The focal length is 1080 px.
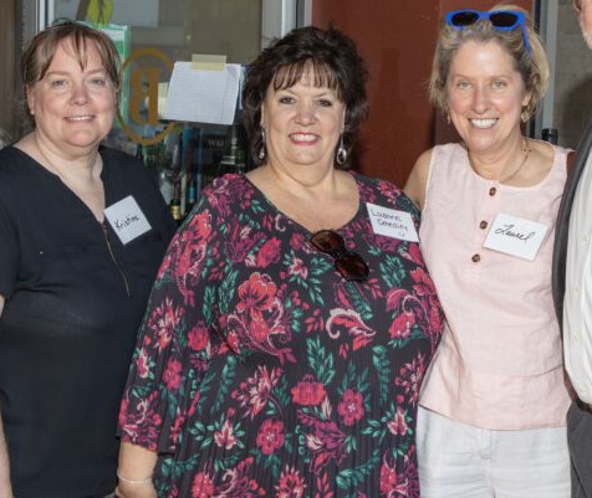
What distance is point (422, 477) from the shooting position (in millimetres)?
2303

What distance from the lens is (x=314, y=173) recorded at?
93.2 inches

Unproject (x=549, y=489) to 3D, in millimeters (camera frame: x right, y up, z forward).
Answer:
(535, -511, 2256)

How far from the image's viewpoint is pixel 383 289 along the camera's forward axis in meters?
2.25

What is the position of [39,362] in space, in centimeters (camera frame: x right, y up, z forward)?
(-53, -23, 226)

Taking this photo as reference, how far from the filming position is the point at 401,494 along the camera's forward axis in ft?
7.28

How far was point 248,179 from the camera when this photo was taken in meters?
2.35

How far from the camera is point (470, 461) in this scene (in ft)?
7.45

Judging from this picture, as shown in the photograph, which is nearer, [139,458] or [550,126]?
[139,458]

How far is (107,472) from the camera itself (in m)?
2.36

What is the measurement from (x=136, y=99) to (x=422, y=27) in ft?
3.20

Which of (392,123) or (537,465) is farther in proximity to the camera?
(392,123)

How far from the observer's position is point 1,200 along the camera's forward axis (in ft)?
7.33

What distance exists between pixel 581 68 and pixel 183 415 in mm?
2756

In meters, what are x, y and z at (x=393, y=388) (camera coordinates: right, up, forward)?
(0.20, -0.29, 2.21)

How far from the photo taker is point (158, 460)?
89.7 inches

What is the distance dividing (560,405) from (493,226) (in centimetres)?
41

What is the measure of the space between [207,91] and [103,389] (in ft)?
4.20

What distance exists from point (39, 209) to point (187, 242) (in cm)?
32

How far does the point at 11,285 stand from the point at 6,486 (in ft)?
1.36
